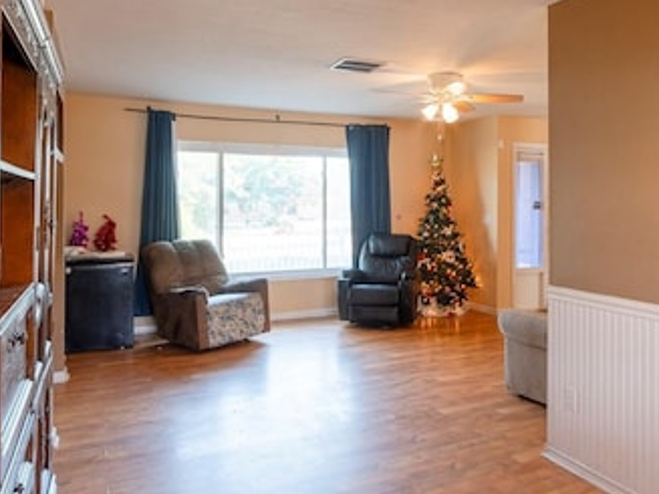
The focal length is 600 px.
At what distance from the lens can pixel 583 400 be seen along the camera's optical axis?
2.94m

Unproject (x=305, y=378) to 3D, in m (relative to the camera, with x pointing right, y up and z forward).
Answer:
(-0.15, -1.00, 4.79)

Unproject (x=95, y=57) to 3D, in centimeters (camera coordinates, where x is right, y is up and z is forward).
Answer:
(-164, 137, 448)

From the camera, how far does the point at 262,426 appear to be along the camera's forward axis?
12.5ft

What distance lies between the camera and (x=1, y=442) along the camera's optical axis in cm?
154

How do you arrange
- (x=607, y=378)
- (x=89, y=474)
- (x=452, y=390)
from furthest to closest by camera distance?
(x=452, y=390) → (x=89, y=474) → (x=607, y=378)

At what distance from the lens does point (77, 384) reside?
4806 mm

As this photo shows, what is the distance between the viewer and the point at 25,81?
6.82 feet

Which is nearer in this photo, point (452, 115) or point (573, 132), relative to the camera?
point (573, 132)

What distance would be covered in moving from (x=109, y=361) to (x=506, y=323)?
335cm

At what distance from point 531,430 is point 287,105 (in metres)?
4.26

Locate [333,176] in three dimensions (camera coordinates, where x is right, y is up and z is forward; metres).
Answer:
(0.09, 0.87, 7.27)

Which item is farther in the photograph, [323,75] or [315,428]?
[323,75]

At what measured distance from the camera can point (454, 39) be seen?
3.60 metres

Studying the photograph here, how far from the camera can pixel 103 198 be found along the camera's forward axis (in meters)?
6.41

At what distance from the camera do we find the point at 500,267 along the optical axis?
694 cm

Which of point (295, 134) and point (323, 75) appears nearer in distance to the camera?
point (323, 75)

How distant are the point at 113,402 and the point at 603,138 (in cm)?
356

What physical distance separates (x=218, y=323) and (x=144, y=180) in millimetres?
1814

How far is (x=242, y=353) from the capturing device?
18.4 feet

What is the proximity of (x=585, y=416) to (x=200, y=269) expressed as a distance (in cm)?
420

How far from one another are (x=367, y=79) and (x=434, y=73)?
609mm

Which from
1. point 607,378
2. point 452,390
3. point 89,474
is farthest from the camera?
point 452,390
